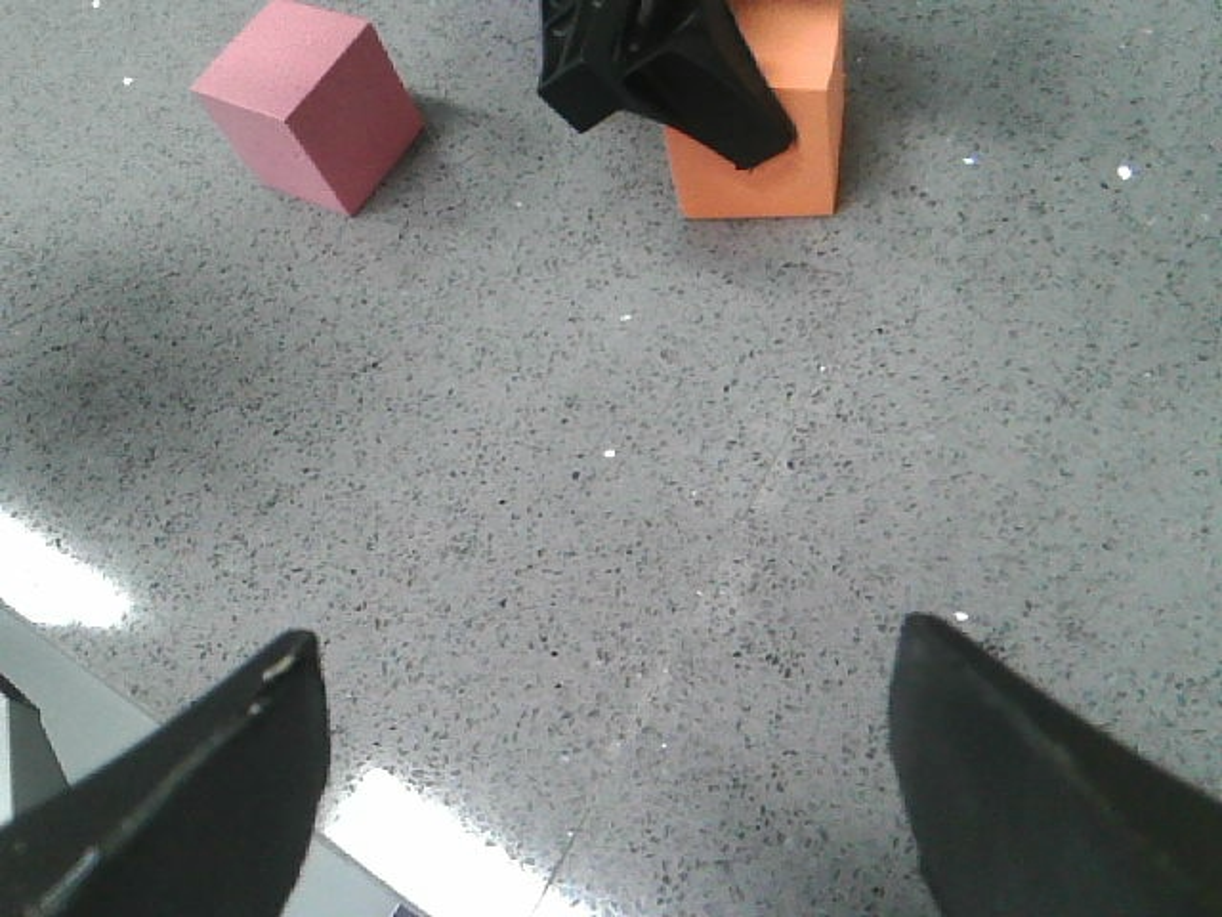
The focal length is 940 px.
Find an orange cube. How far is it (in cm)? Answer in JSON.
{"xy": [795, 37], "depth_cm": 32.3}
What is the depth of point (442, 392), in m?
0.368
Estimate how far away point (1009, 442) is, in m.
0.306
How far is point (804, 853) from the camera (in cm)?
26.3
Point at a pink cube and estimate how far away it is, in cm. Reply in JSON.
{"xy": [308, 96], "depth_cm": 38.1}
